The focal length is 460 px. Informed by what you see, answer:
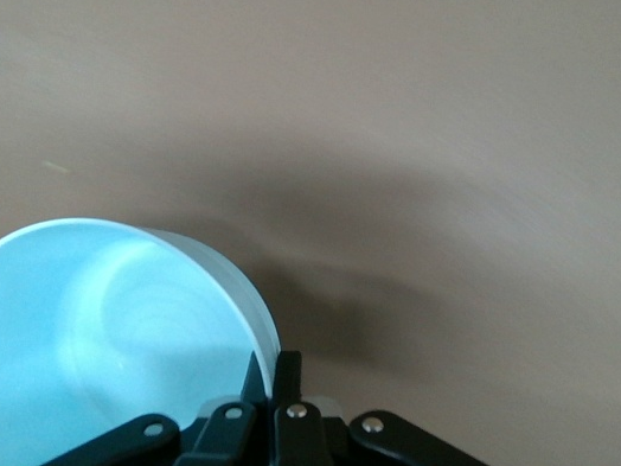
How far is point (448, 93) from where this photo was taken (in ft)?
0.645

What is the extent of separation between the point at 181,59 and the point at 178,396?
154 millimetres

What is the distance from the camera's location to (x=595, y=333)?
19.1cm

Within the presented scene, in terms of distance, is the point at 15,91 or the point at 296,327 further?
the point at 15,91

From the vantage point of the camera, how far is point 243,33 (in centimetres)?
21.3

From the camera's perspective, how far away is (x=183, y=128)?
0.728 feet

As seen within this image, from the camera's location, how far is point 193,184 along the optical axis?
0.222 meters

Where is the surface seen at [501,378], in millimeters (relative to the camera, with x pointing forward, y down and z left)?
(199, 63, -82)

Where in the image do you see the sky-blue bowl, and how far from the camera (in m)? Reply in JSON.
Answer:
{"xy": [79, 344], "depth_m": 0.176}

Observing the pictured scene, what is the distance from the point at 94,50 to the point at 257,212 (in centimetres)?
12.0

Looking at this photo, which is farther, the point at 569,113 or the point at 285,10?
the point at 285,10

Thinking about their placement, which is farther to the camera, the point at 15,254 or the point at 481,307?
the point at 481,307

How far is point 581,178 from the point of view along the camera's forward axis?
0.619 feet

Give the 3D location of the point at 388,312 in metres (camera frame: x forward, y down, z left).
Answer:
(0.208, 0.036, -0.035)

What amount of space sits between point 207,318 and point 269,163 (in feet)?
0.260

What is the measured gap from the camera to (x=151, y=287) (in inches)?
6.75

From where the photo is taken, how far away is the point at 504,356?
7.82 inches

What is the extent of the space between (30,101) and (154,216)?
9.5 centimetres
